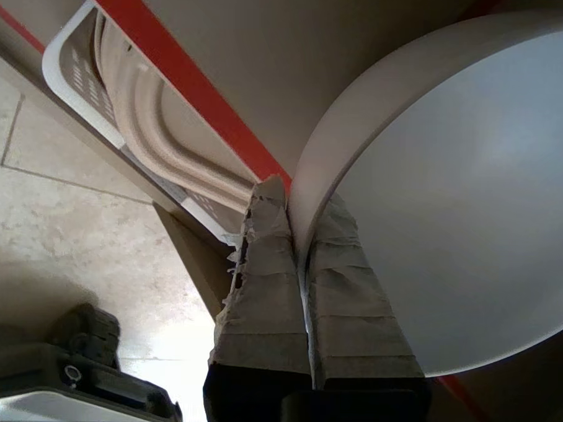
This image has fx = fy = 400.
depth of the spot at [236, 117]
14.1cm

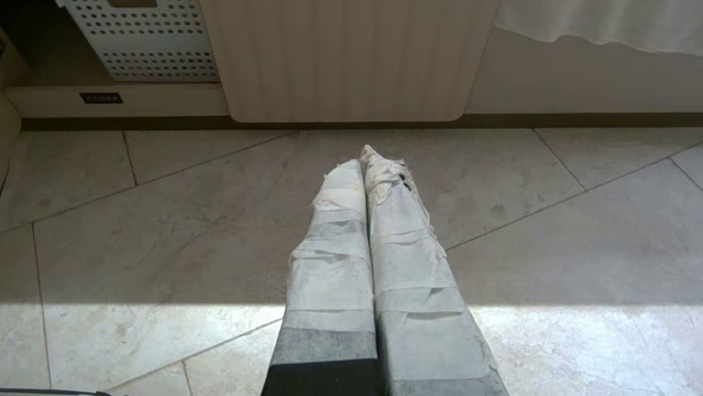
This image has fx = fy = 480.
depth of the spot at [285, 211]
83.2cm

